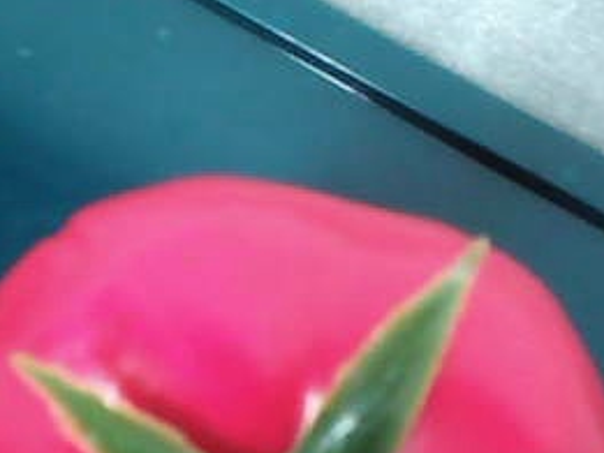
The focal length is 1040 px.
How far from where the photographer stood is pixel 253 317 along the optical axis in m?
0.079

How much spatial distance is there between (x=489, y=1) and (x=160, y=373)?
13.5cm

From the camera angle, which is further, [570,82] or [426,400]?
[570,82]

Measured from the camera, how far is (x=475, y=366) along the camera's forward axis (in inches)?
3.24

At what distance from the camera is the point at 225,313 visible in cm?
7.9

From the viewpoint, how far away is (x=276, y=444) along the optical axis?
0.250 ft

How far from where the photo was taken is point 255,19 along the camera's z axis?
18.6 cm

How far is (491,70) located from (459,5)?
1.4cm

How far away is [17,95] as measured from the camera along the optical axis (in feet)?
0.600

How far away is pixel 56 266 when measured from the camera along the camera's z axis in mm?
86

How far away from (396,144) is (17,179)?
6.6cm

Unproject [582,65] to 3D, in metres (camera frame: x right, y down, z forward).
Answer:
(0.050, -0.029, 0.190)

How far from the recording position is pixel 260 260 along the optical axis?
83 mm

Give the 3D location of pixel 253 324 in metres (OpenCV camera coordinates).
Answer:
(-0.004, 0.007, 0.079)

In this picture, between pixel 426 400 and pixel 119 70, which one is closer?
pixel 426 400

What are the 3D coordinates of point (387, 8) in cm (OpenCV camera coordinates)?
(1.6, -4.0, 19.2)

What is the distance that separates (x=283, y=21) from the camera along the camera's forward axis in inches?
7.33

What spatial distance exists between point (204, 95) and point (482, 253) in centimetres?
10.2
